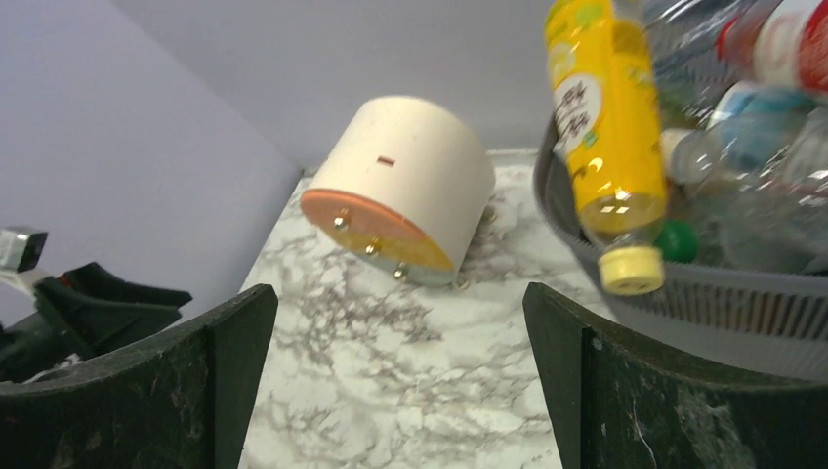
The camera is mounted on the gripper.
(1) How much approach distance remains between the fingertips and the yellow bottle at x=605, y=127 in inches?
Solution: 4.7
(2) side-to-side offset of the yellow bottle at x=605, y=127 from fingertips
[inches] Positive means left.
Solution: -4.5
